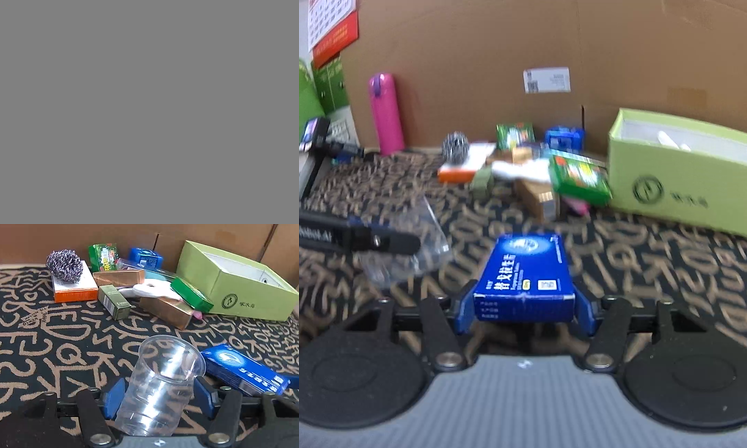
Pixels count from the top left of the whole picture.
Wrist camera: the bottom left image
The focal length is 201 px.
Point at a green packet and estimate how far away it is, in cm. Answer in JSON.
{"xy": [191, 295], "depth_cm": 29.3}
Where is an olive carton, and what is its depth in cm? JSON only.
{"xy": [114, 302], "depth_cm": 26.2}
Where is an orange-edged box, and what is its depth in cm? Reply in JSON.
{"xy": [75, 287], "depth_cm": 26.9}
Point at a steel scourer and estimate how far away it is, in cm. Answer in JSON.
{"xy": [64, 265], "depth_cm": 25.4}
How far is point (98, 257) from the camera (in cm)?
33.2
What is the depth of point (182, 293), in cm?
30.1
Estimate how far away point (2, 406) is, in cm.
12.7
